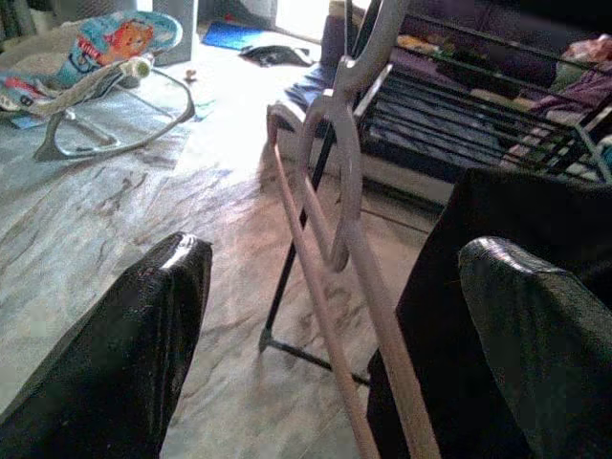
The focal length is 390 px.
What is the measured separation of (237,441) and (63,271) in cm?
58.0

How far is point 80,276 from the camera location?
931 mm

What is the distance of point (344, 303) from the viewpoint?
1.01 meters

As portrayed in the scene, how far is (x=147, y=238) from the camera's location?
41.64 inches

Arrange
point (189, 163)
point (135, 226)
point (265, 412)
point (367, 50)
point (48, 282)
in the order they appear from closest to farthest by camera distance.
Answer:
point (367, 50), point (265, 412), point (48, 282), point (135, 226), point (189, 163)

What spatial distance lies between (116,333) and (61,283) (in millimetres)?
1013

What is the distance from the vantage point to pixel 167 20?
144.1 centimetres

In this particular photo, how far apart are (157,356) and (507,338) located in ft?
0.23

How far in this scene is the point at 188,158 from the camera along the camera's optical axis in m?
1.36

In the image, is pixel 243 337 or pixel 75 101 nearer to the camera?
pixel 243 337

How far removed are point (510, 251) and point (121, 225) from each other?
113.6 cm

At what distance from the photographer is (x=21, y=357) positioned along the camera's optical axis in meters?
0.78

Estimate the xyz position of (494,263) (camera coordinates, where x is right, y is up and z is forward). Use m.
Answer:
(0.041, -0.008, 0.085)

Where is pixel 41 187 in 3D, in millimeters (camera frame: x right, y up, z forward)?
(-771, 109, 1126)

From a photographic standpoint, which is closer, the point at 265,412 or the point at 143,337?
the point at 143,337

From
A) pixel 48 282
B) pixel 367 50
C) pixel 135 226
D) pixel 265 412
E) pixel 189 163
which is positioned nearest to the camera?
pixel 367 50

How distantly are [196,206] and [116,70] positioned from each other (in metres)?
0.51

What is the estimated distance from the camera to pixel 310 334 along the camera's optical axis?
0.93 metres

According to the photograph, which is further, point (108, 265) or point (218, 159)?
point (218, 159)

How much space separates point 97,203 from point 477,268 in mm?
1216

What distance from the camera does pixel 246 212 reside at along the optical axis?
1210 mm

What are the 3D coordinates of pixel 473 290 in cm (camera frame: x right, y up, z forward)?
(4.1, -1.6, 9.5)

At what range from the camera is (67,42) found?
1.37 m
